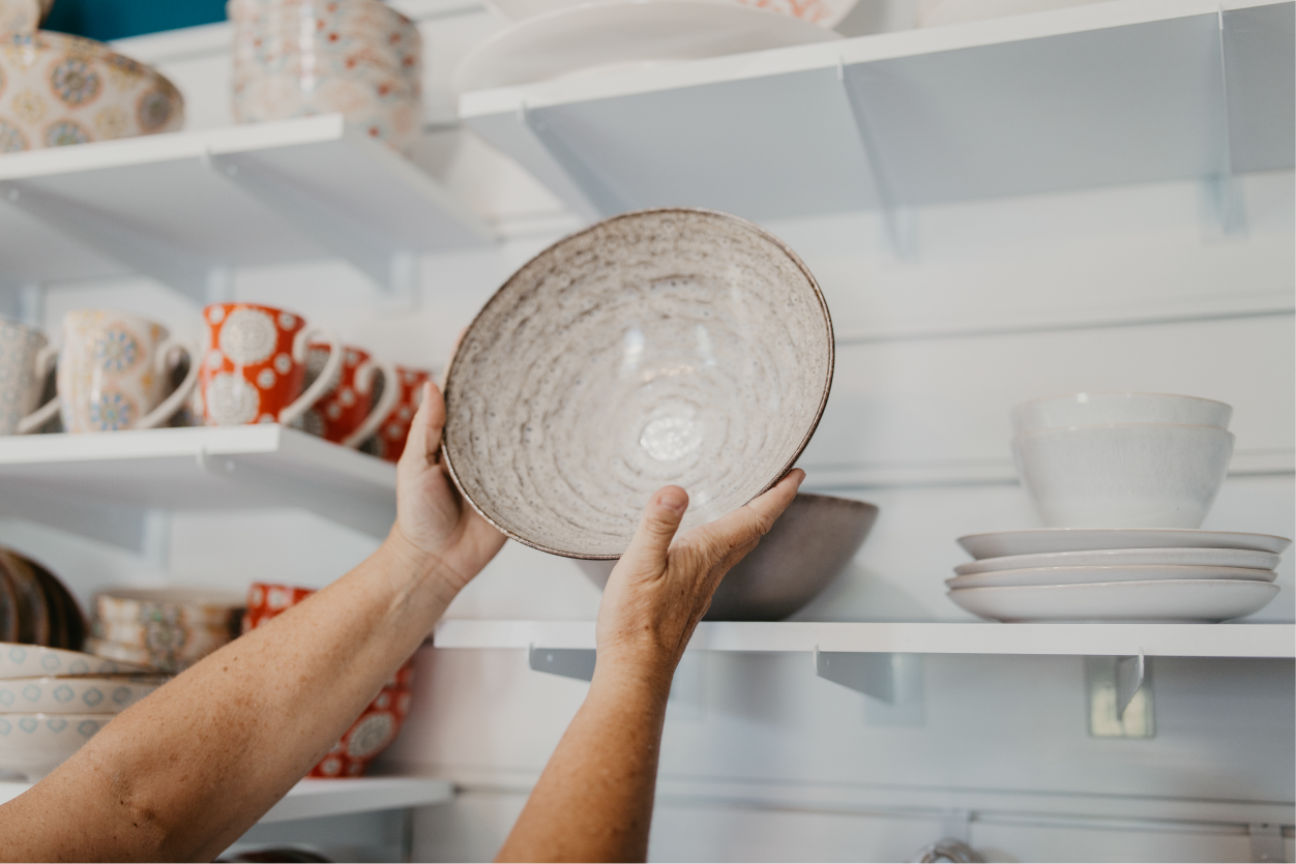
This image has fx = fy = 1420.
the white plate located at (x=1121, y=600) end-to-end length: 0.246 m
the stacked dish located at (x=1120, y=517) estimated length: 0.264 m
longest extent of the white bowl located at (x=1124, y=473): 0.166 m
3D distance between the white bowl located at (x=1124, y=473) and the white plate located at (x=1121, y=600): 0.117 m
the dark gray bowl located at (x=785, y=559) long side: 0.239 m
